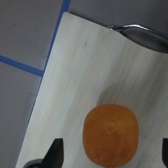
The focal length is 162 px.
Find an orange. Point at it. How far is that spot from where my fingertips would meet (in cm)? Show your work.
Where the fingertips would meet: pixel (111, 142), depth ≈ 16.0 cm
Orange: pixel (111, 134), depth ≈ 17.8 cm
Forward = object depth - fingertip depth = 17.8 - 16.0 = 1.8 cm
Right of the fingertips ≈ 0.1 cm
Down from the fingertips ≈ -0.3 cm
Total distance = √(forward² + right² + down²) = √(1.8² + 0.1² + (-0.3)²) = 1.8 cm
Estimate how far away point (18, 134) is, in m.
0.28
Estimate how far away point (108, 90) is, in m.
0.24
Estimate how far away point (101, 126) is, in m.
0.18
